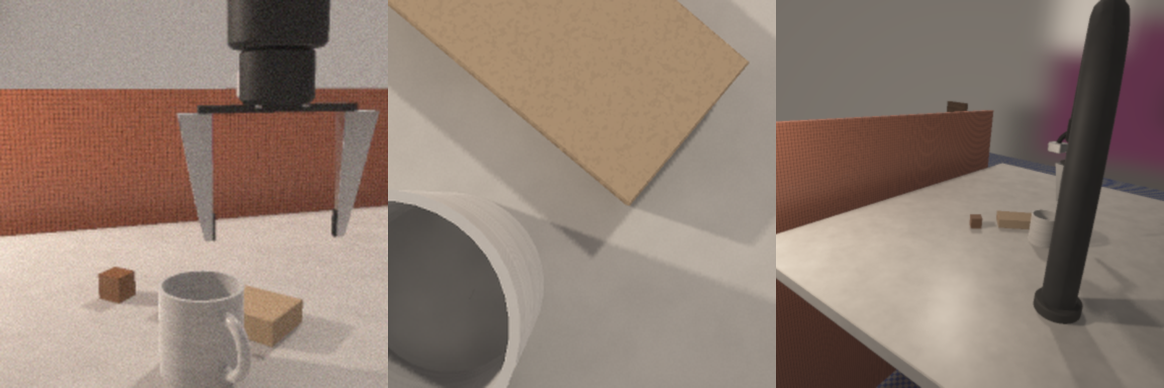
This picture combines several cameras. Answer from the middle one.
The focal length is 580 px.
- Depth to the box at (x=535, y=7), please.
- 20.6 cm
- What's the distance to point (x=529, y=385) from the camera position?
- 23.2 cm
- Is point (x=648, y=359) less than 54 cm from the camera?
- yep
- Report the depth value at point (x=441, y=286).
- 22.8 cm
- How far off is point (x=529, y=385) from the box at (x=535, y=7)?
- 14.5 cm
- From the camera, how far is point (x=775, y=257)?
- 23.0 cm
